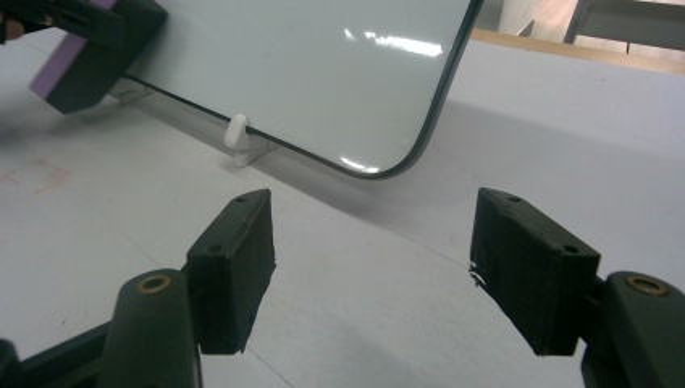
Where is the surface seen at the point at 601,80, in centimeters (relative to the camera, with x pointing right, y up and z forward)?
(23.6, 10.3, 31.6)

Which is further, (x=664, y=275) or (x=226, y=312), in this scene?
(x=664, y=275)

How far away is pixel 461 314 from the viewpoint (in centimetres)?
15.7

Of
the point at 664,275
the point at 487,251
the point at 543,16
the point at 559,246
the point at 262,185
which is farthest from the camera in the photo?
the point at 543,16

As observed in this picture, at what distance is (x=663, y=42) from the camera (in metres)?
1.30

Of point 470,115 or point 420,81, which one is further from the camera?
point 470,115

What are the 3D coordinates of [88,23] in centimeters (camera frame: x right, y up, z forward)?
(-17.0, 11.4, 23.3)

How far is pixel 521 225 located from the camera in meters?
0.08

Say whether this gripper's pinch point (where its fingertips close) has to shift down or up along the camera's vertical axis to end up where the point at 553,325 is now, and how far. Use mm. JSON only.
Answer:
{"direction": "down", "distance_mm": 20}

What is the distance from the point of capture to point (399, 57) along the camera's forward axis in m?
0.18

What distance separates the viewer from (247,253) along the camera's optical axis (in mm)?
78

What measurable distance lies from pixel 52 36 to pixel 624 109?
26.31 inches

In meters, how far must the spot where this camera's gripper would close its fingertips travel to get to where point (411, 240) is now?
0.09

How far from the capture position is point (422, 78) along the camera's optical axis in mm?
176

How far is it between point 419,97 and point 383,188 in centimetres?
6.6

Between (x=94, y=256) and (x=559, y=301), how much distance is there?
8.60 inches

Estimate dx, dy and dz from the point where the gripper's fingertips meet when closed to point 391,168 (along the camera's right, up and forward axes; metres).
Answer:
(0.017, 0.019, 0.069)

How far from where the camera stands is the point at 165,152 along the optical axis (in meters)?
0.26

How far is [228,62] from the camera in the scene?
243 millimetres

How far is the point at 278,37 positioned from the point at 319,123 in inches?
2.62

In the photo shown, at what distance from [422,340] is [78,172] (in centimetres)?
25.8

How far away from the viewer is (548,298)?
0.07 metres

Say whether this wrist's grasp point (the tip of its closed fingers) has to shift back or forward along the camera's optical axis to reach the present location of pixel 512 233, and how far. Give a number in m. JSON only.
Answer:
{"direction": "back", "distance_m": 0.031}

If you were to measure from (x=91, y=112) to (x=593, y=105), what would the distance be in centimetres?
43.4

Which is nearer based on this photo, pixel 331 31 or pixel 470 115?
pixel 331 31

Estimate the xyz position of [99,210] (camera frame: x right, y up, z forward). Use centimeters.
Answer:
(-15.2, -1.1, 21.9)

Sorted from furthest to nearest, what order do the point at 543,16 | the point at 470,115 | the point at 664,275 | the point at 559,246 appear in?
the point at 543,16 > the point at 470,115 > the point at 664,275 > the point at 559,246
